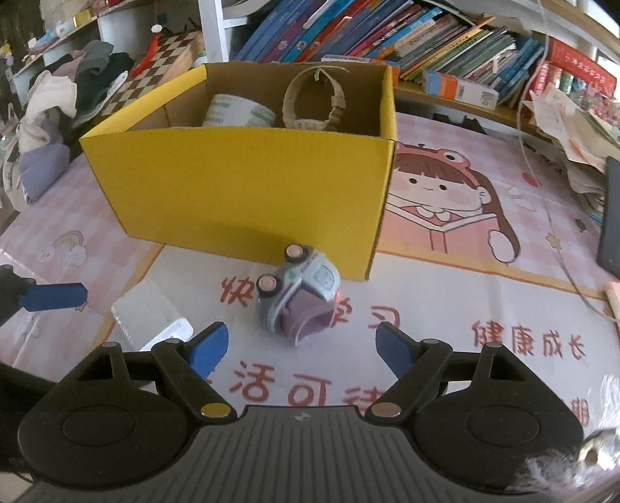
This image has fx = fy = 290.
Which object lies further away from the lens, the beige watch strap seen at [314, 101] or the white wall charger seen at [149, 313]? The beige watch strap.
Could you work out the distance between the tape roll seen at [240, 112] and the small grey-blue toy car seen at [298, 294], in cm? Straight line: 21.2 centimetres.
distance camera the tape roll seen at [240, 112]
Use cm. It's 27.3 centimetres away.
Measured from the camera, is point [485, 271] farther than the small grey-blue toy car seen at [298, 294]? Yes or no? yes
